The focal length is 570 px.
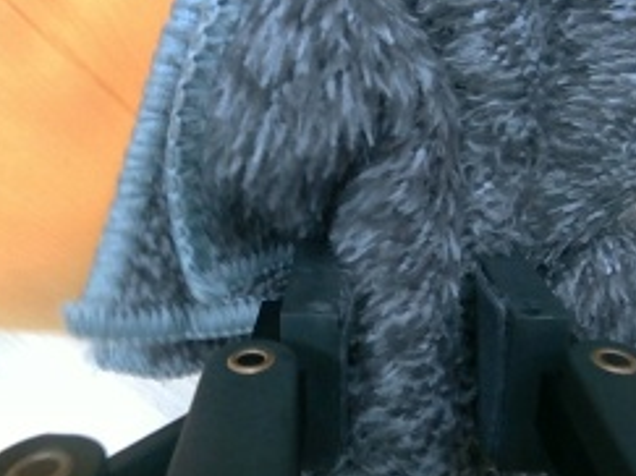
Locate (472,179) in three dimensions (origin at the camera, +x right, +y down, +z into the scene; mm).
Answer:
(24, -9, 87)

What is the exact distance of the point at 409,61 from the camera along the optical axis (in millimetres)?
78

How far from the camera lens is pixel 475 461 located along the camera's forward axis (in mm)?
87

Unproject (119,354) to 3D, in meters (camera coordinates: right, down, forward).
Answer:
(-0.032, 0.019, 0.095)

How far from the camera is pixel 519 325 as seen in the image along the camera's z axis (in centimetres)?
7.2

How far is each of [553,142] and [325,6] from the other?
0.139 ft

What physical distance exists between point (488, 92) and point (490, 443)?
0.051m

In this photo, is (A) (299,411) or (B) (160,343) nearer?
(A) (299,411)

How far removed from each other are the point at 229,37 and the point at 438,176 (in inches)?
1.37

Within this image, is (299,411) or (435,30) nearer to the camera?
(299,411)

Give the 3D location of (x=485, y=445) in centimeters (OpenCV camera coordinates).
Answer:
(2.4, 3.0, 8.1)

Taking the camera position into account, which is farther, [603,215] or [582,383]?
[603,215]

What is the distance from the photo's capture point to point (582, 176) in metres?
0.089

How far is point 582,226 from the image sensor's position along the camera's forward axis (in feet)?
0.299

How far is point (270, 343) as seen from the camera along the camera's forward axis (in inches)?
2.84

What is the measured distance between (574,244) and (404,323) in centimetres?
3.4

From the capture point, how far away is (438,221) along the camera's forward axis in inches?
3.25

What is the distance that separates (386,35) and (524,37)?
2.3 centimetres

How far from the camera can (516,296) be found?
0.076 metres

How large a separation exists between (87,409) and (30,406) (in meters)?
0.017

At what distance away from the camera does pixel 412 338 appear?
8.2cm
